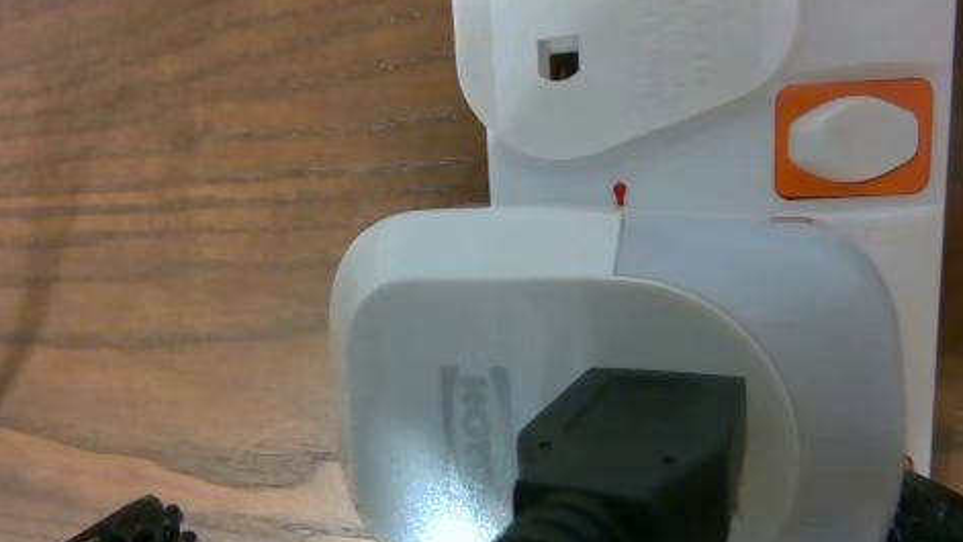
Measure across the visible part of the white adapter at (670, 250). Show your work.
Actual size ≈ 8.0 cm
Endpoints: (364, 234), (940, 265)
Size in the image = √((940 − 364)² + (265 − 234)²) = 577 px
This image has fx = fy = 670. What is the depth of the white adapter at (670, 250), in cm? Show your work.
Depth = focal length × actual size ÷ size in the image = 670 × 8.0 ÷ 577 = 9.3 cm
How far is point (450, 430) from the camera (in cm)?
7.8
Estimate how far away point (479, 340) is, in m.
0.075
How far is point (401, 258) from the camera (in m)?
0.079
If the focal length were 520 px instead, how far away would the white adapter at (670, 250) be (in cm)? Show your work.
Depth = focal length × actual size ÷ size in the image = 520 × 8.0 ÷ 577 = 7.2 cm
